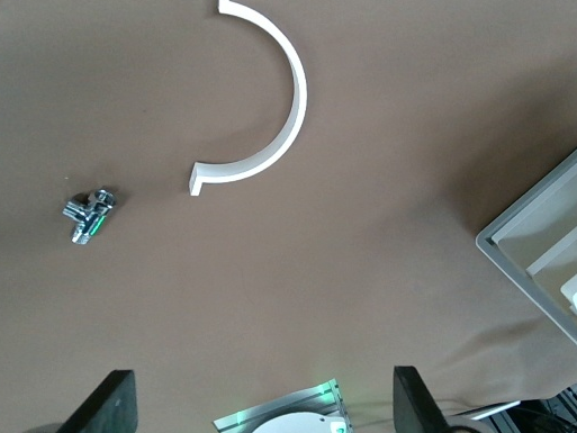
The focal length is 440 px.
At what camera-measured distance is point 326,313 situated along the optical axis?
1.869 ft

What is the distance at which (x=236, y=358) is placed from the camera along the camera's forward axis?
57.9cm

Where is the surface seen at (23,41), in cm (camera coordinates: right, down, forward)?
(-20.8, -13.8, 34.1)

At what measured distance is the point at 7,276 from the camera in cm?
44.5

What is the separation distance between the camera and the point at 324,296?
55.3cm

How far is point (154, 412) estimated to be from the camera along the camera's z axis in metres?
0.601

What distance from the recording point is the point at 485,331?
661mm

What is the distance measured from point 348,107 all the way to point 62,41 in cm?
25.4

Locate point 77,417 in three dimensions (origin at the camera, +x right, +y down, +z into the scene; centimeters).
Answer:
(-5.8, 5.5, 11.9)

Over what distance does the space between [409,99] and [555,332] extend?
1.686ft

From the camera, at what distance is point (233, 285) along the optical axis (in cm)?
51.3

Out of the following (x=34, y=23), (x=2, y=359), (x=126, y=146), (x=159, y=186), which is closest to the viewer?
(x=34, y=23)

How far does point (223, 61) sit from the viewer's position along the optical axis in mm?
379

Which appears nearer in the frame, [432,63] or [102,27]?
[102,27]

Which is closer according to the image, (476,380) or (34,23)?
(34,23)

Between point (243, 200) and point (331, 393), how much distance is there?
369 millimetres

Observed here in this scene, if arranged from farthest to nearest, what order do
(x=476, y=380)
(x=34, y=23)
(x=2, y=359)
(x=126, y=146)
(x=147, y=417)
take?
1. (x=476, y=380)
2. (x=147, y=417)
3. (x=2, y=359)
4. (x=126, y=146)
5. (x=34, y=23)

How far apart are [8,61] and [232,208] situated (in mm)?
230

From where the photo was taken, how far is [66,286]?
0.466 meters

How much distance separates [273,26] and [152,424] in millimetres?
548

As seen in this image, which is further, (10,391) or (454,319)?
(454,319)

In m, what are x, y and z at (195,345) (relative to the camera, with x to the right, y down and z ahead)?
(-0.117, 0.163, 0.550)

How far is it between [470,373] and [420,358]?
4.72 inches
